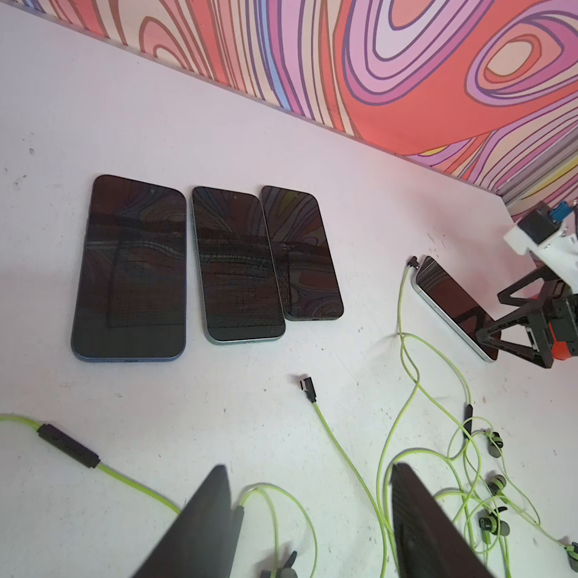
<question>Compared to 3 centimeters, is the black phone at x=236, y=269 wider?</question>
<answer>Yes.</answer>
